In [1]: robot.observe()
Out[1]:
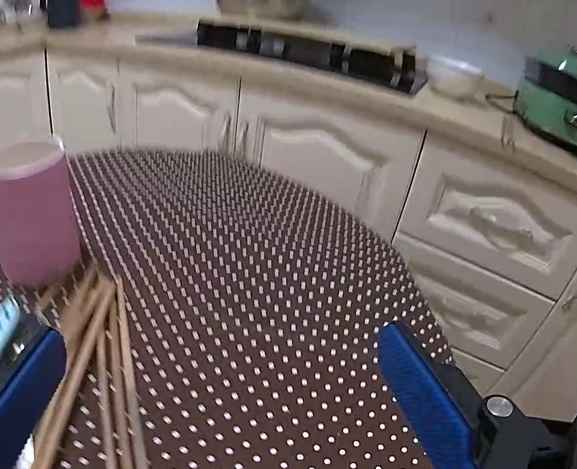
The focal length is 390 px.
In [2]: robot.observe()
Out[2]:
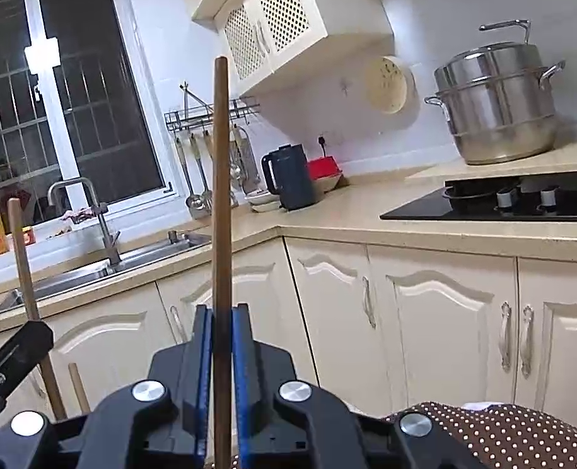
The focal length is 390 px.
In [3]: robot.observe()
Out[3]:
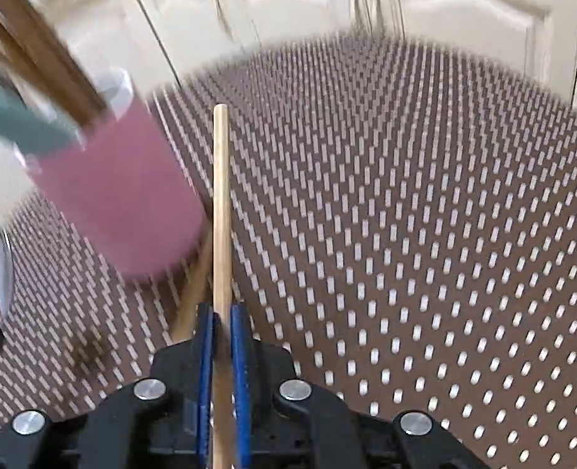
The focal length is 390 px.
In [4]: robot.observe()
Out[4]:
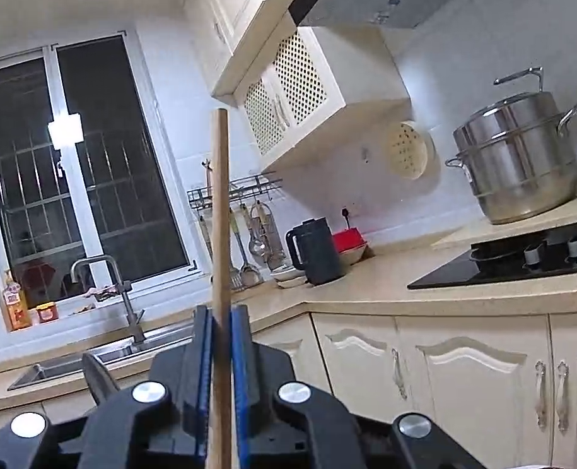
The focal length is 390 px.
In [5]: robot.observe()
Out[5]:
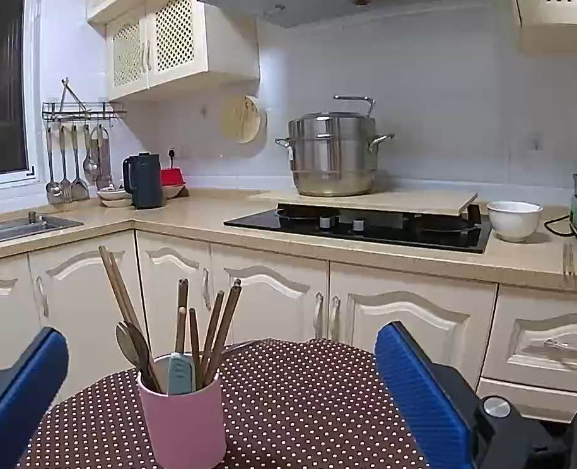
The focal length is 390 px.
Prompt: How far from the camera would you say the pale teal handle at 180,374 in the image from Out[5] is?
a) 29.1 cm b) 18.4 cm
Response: a

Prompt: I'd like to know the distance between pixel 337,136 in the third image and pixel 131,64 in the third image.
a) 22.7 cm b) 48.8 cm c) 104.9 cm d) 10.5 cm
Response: c

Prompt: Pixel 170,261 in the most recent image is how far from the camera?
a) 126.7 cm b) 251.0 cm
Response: a

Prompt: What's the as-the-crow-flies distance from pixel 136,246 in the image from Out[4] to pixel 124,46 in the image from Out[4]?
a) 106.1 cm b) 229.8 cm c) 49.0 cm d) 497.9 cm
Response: a

